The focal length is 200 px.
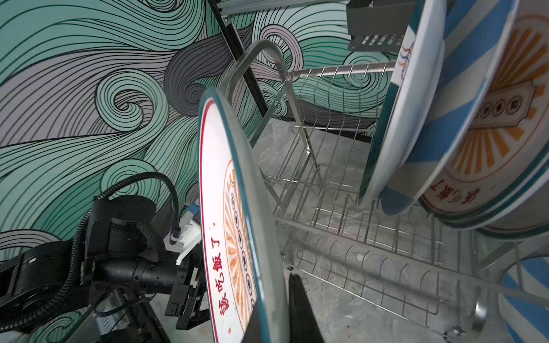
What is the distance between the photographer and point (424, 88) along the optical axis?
4.67 inches

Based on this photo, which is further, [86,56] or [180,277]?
[86,56]

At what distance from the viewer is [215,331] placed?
203 mm

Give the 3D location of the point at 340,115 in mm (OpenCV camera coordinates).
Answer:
(226, -178, 687)

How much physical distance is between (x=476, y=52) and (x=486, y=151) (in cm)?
8.3

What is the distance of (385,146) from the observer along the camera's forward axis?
126 millimetres

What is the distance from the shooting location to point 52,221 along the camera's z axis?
1.754 feet

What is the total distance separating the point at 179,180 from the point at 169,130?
172 mm

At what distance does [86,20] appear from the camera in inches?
18.25

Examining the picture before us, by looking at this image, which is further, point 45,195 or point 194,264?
point 45,195

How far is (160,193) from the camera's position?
706 millimetres

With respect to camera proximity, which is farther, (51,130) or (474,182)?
(51,130)

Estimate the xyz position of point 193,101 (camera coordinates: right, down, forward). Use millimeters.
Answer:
(-268, -221, 691)

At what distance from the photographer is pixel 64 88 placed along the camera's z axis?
474 millimetres

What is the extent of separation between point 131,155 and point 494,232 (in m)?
0.75

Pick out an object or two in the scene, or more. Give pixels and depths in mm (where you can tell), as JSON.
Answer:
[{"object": "white plate", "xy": [230, 241], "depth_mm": 182}, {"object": "steel dish rack", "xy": [344, 241]}]

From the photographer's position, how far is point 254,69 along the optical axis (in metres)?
0.77

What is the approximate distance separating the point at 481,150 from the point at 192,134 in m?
0.73
